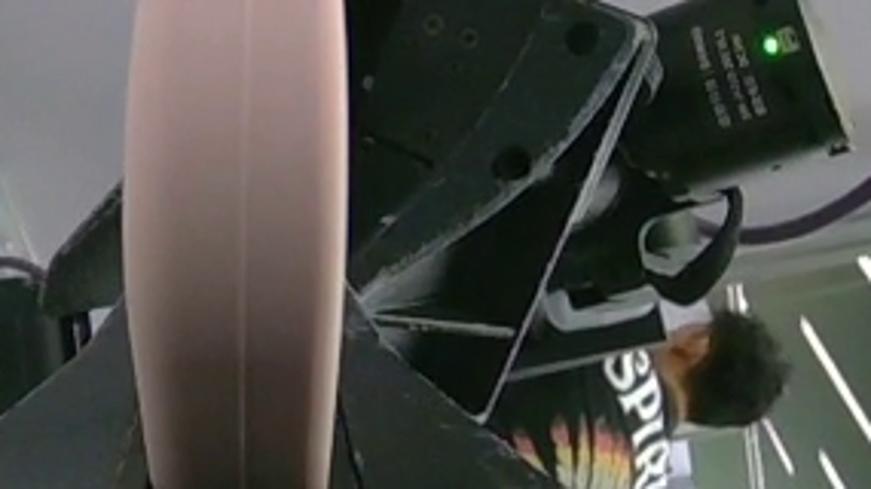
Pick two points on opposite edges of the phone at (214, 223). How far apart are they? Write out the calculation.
Physical size ≈ 1.2 cm
Opposite edges: (126, 221), (343, 226)
Size in the image = √((343 − 126)² + (226 − 221)²) = 217 px
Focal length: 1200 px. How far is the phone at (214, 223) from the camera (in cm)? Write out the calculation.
Distance from the camera = focal length × physical size ÷ size in the image = 1200 × 1.2 ÷ 217 = 6.6 cm
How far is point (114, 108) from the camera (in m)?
0.898
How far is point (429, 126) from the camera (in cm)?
29.5
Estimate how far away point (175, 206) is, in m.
0.065
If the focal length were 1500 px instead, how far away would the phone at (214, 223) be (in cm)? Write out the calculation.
Distance from the camera = focal length × physical size ÷ size in the image = 1500 × 1.2 ÷ 217 = 8.3 cm
